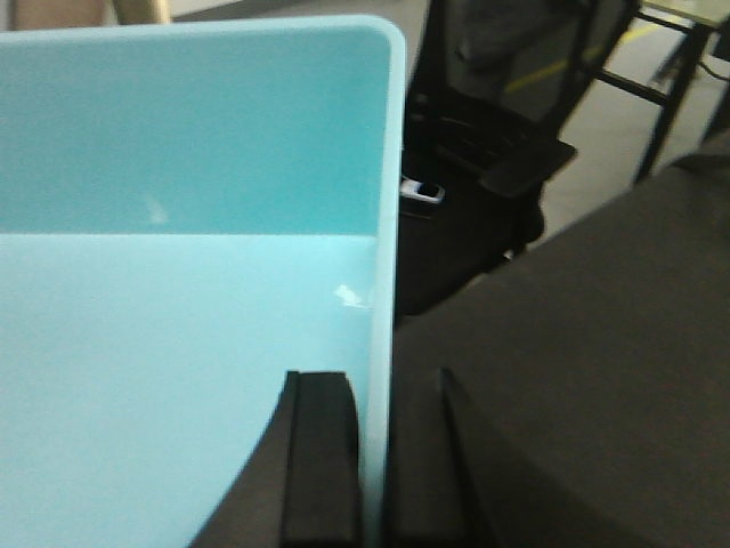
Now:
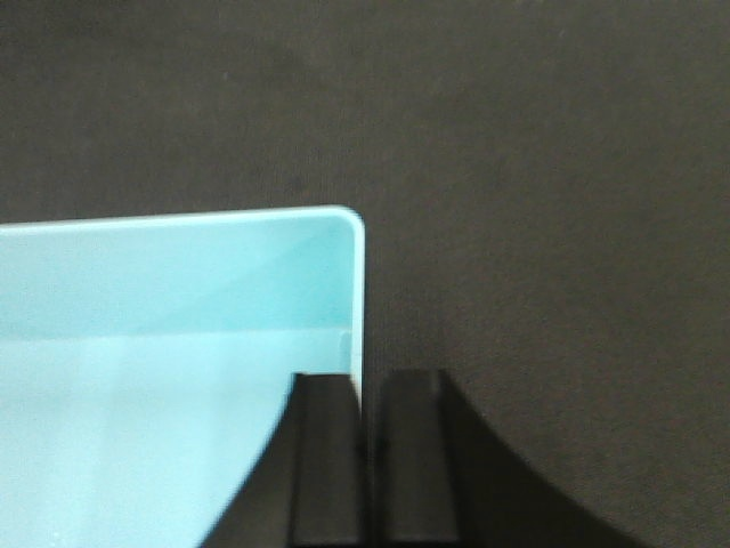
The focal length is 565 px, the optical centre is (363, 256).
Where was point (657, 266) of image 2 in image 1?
[635, 529]
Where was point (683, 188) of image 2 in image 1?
[662, 469]
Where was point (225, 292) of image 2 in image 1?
hidden
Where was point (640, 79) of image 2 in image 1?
[637, 373]
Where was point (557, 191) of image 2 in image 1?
[565, 450]
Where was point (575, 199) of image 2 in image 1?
[578, 460]
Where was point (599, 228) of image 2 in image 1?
[594, 489]
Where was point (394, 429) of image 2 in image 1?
on the gripper
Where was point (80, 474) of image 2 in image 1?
out of view
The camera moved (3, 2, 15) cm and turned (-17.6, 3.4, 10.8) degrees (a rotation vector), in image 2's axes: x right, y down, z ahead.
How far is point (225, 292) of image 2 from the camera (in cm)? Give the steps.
Match in image 1: hidden, so can't triangulate
Depth ≈ 28.5 cm
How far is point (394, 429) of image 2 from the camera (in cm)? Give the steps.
Match in image 1: it moves with the camera, so can't triangulate
Depth ≈ 9.3 cm
